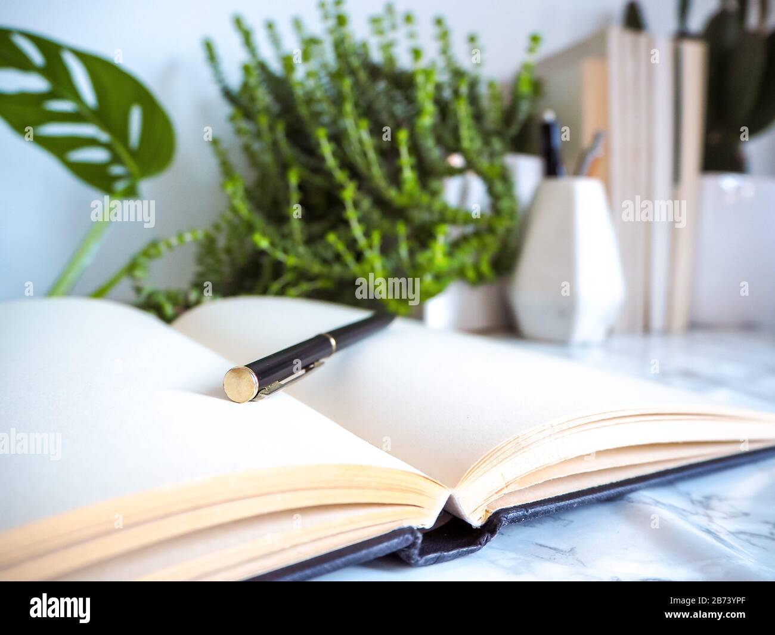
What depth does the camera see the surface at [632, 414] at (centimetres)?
About 32.9 cm.
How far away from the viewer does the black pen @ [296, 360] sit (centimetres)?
Its depth is about 34.4 cm.
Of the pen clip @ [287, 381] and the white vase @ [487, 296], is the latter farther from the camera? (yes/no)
yes
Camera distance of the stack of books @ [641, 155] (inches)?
Estimated at 23.4 in.
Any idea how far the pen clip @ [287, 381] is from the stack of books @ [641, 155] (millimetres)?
Roughly 342 mm in a straight line.
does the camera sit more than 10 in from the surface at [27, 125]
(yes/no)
yes
